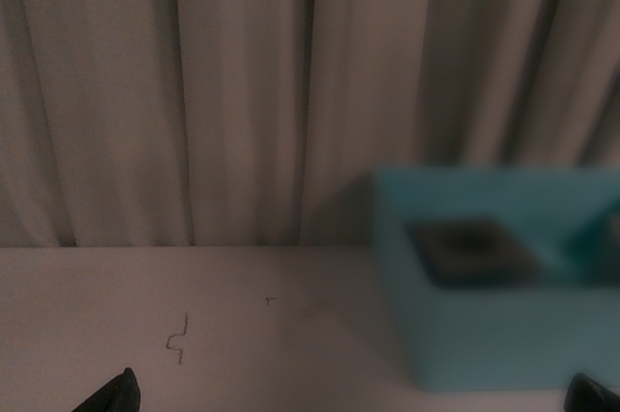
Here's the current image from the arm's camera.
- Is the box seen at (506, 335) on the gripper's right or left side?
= right
